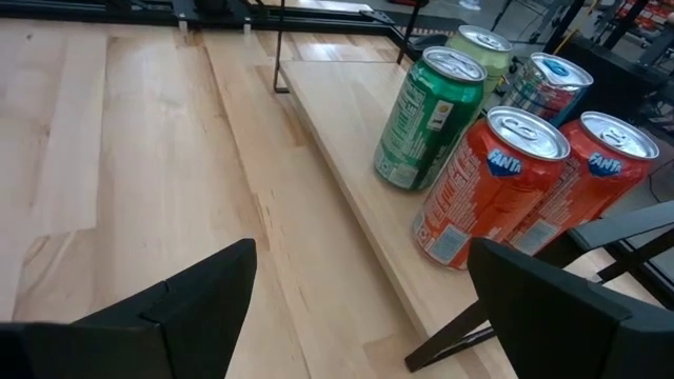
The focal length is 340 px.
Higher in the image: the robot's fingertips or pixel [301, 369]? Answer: the robot's fingertips
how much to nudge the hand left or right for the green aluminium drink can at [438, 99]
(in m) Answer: right 0.069 m
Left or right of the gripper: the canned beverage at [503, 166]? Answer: right
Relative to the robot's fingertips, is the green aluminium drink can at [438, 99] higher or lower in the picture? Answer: higher
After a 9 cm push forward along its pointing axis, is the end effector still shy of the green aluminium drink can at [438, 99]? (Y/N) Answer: Y
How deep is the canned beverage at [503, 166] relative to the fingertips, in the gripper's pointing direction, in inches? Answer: 4.3 in
